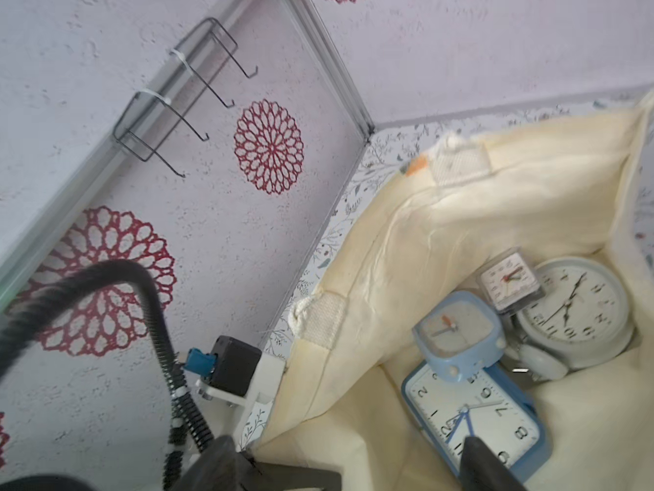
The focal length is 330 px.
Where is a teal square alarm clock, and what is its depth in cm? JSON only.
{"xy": [458, 335], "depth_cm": 37.7}
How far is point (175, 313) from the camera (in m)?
0.572
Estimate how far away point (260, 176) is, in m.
0.662
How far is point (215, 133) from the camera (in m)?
0.578
